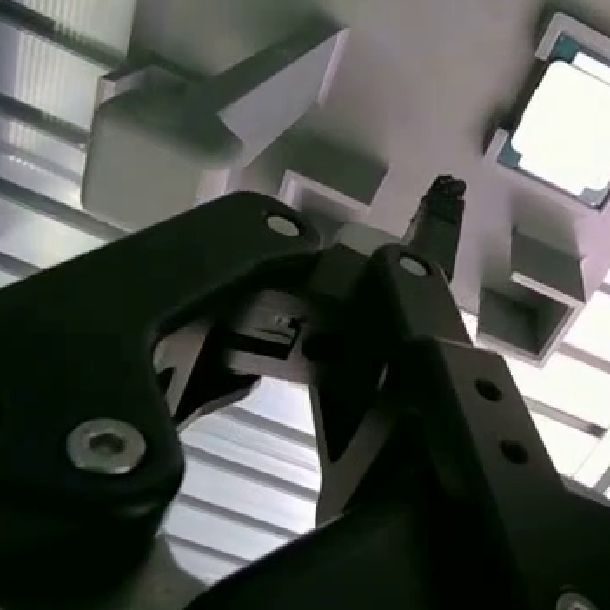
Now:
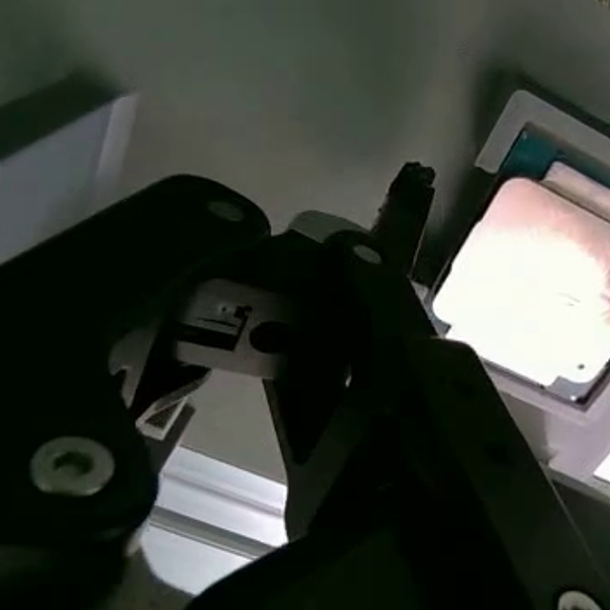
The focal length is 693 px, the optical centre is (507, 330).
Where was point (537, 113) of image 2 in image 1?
[568, 25]
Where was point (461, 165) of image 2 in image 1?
[524, 62]
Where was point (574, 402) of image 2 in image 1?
[594, 206]
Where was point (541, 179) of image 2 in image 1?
[571, 62]
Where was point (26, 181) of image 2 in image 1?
[312, 62]
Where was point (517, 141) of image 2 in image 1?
[557, 41]
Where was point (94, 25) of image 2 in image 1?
out of view
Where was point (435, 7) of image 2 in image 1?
out of view
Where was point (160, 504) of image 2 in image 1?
hidden
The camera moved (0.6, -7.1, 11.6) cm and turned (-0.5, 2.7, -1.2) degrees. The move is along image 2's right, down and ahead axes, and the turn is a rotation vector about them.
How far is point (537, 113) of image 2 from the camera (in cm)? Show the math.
In image 1: (568, 25)
Lens distortion: small
Corrected for the turn = (568, 25) rotated by (0.5, -2.7, 1.2) degrees = (542, 20)
Shift in y = 20 - 113 = -93 px
Pixels from centre = 20 - 330 = -310 px
Depth = (focal length * move down - pixels from centre * move ahead) / shift = (693 * (-7.1) - (-310) * 11.6) / (-93) = (-4920.3 - (-3596)) / (-93) = -1324.3 / (-93) = 14.2 cm
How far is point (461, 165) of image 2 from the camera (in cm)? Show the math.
In image 1: (524, 62)
Lens distortion: small
Corrected for the turn = (524, 62) rotated by (0.5, -2.7, 1.2) degrees = (497, 55)
Shift in y = 55 - 165 = -110 px
Pixels from centre = 55 - 330 = -275 px
Depth = (focal length * move down - pixels from centre * move ahead) / shift = (693 * (-7.1) - (-275) * 11.6) / (-110) = (-4920.3 - (-3190)) / (-110) = -1730.3 / (-110) = 15.7 cm
